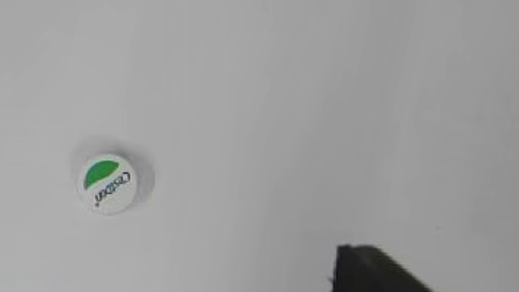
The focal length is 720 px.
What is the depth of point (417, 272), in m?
0.363
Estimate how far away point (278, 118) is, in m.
0.368
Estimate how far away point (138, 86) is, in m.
0.367
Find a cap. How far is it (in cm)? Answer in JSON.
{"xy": [108, 181], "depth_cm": 34.9}
